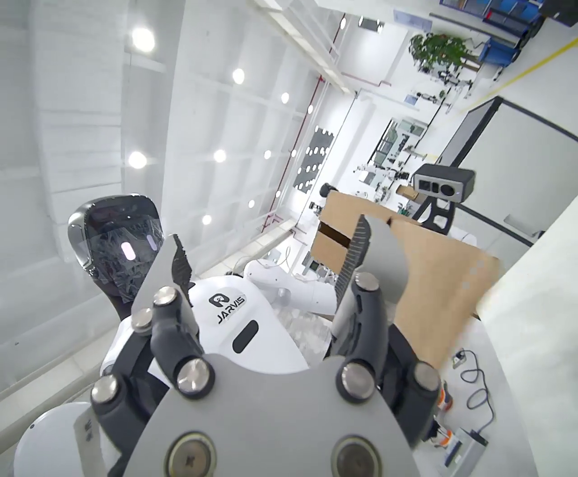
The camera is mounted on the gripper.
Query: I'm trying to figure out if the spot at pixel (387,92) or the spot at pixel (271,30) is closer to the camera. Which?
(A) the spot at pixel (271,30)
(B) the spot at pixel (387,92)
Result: A
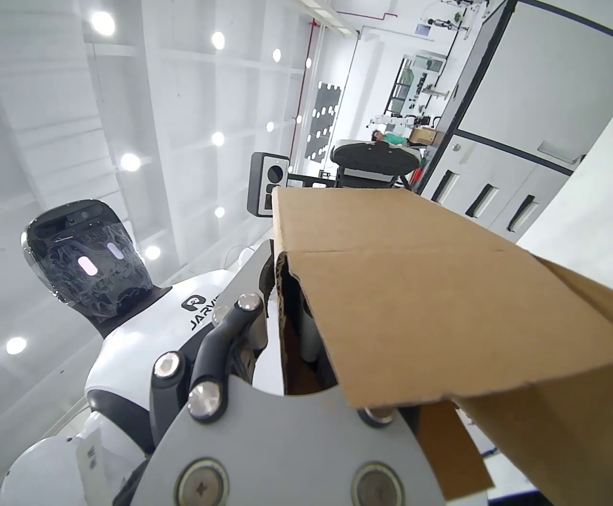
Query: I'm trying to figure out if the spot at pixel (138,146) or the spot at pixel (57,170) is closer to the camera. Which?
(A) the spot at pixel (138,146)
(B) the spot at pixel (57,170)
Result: B
